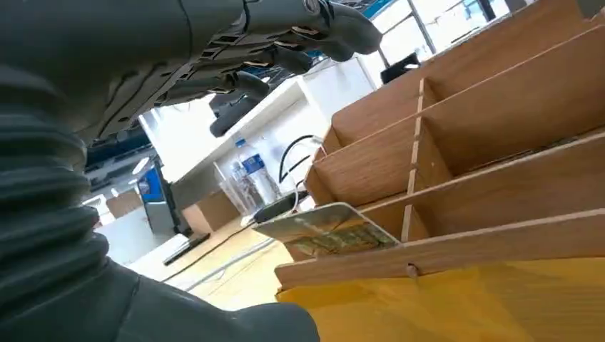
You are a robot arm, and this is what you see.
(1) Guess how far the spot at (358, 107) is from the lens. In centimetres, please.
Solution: About 26.1 centimetres
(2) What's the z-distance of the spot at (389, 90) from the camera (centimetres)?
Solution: About 23.9 centimetres
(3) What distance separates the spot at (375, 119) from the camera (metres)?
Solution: About 0.256 metres
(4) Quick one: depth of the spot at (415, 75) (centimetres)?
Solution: About 22.4 centimetres
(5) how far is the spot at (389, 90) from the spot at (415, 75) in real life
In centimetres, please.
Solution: About 2.3 centimetres
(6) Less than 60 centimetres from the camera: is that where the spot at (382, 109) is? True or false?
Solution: True
